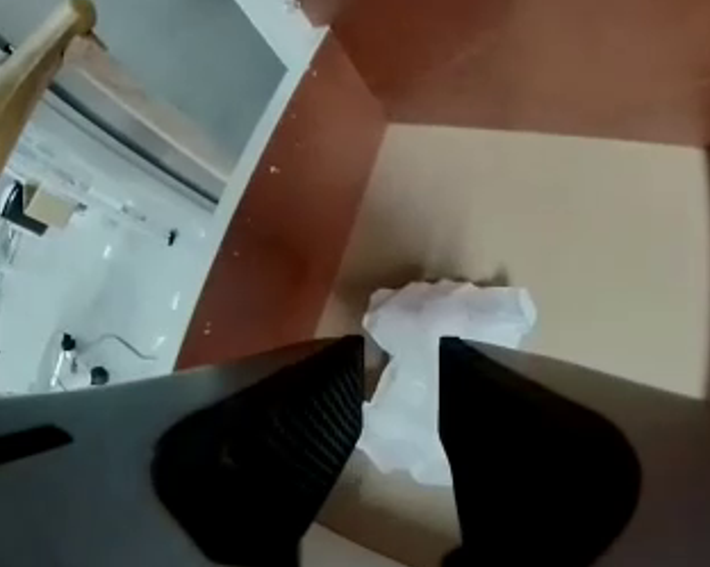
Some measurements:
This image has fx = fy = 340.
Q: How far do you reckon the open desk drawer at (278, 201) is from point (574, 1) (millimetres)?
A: 165 millimetres
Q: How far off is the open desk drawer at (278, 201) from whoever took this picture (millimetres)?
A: 169 millimetres
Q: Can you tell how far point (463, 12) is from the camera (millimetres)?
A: 116 millimetres
